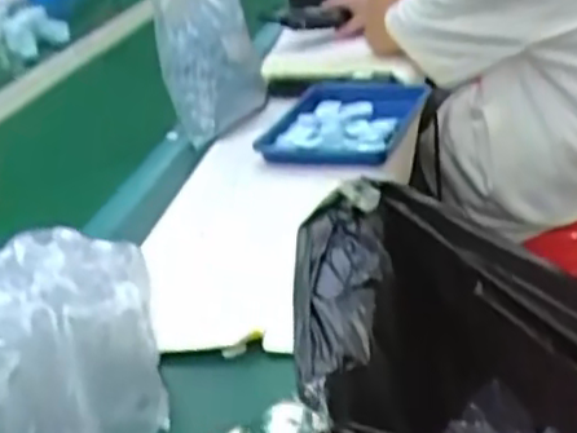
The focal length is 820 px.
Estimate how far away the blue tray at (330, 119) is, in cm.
99.0
